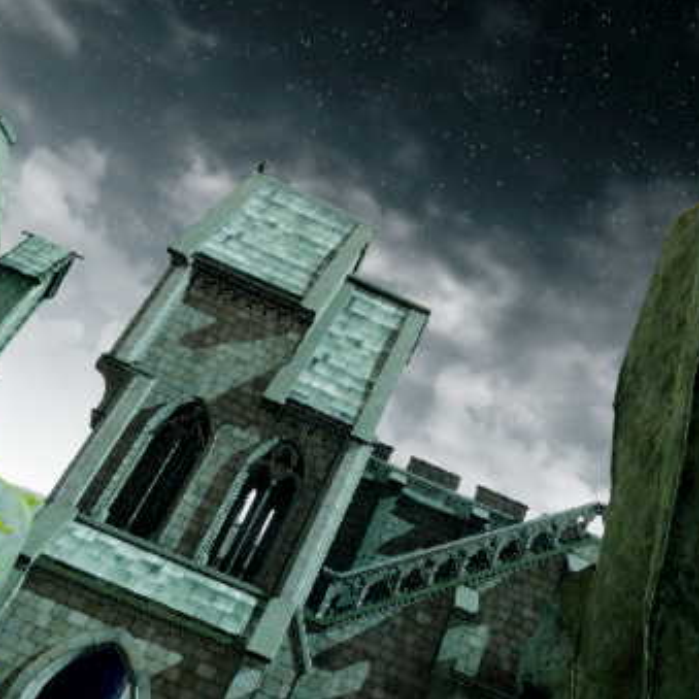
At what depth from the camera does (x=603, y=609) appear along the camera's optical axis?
4.79 m

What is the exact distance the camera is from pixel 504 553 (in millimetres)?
24398

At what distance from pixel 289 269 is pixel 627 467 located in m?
19.9

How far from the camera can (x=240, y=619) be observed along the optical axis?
19797mm

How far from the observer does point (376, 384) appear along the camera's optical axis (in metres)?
23.3

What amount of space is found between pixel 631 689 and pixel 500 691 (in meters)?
18.1

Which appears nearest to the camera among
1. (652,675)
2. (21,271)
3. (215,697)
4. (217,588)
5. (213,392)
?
(652,675)

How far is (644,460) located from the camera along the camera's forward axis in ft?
16.7

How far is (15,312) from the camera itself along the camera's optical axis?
1805cm

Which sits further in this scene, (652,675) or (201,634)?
(201,634)

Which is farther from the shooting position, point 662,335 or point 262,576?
point 262,576

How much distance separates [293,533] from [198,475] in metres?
3.40

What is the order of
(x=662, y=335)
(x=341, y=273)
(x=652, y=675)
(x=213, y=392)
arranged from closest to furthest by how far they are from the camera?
(x=652, y=675)
(x=662, y=335)
(x=213, y=392)
(x=341, y=273)

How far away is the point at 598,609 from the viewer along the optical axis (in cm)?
485

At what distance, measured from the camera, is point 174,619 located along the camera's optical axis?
19.5 metres

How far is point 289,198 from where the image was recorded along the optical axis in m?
27.2

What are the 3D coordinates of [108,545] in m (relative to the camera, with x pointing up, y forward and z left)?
(-5.36, 20.66, 6.50)

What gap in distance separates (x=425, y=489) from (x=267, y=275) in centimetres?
970

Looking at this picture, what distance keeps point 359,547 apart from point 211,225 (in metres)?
12.6

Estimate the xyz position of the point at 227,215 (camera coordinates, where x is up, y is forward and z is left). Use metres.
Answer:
(5.11, 25.37, 4.31)

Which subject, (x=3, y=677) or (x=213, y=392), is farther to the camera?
(x=213, y=392)

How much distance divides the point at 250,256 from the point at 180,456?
9.42 m

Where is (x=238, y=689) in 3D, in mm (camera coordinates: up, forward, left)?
(-8760, 18905, 2657)
